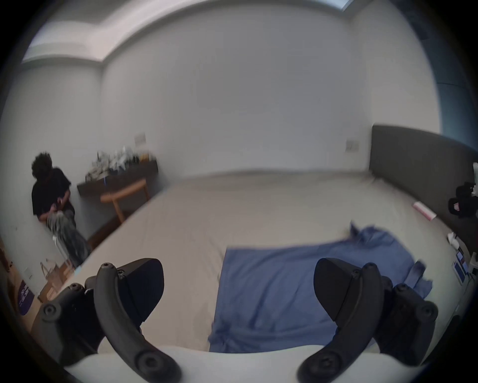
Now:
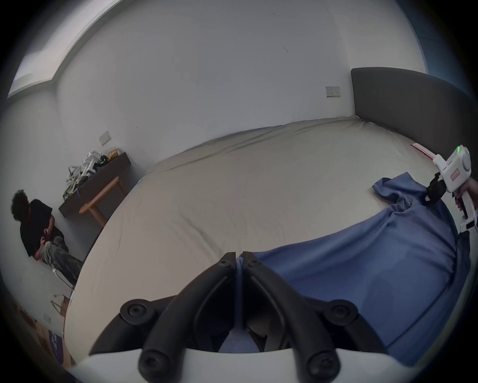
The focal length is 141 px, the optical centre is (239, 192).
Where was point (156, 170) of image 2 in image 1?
[183, 185]
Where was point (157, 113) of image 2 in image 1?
[195, 134]
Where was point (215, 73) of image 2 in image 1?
[253, 112]
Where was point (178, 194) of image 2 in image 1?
[205, 214]
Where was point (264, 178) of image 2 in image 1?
[276, 219]
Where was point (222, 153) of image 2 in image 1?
[245, 187]
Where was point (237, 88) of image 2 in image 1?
[269, 130]
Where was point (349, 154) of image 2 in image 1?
[350, 210]
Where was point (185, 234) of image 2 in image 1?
[209, 248]
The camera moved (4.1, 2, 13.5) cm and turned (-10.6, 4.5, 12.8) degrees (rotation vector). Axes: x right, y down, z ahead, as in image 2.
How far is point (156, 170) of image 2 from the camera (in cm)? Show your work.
Match in image 1: (183, 185)
Lens distortion: too large to triangulate
Estimated depth ≈ 95.7 cm
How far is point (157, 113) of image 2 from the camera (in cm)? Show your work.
Match in image 1: (195, 134)
Lens distortion: too large to triangulate
Estimated depth ≈ 91.6 cm
